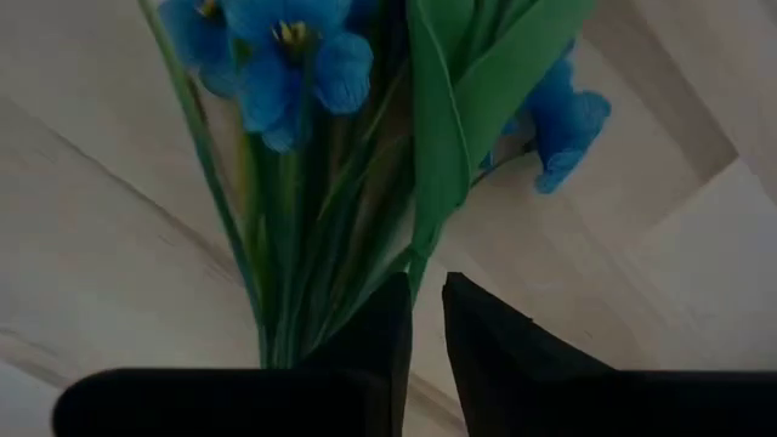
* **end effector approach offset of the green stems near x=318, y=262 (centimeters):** 1.8
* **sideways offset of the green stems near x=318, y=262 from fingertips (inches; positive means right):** -1.3
